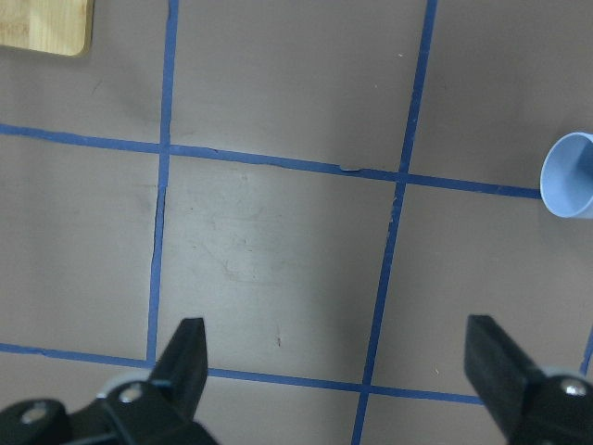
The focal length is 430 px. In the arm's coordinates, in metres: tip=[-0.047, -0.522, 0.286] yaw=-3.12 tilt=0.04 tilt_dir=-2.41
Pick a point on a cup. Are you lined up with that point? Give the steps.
Cup: at (567, 171)
Where the gripper would land: (313, 208)
Offset right in the image ≈ 0.254 m
Offset up in the image ≈ 0.035 m
Image right, in the arm's axes = (cos(yaw), sin(yaw)) = (cos(-3.12), sin(-3.12)) = (-1.000, -0.022)
Image up, in the arm's axes = (-sin(yaw), cos(yaw)) = (0.022, -1.000)
Move = offset right · image right + offset up · image up = 0.254 · (-1.000, -0.022) + 0.035 · (0.022, -1.000) = (-0.253, -0.041) m
Target = tip + move = (-0.047, -0.522) + (-0.253, -0.041) = (-0.300, -0.563) m
Length of the move = √((-0.253)² + (-0.041)²) = 0.256 m
Lined up (within 0.02 m)? 0.256 ≥ 0.02, so no
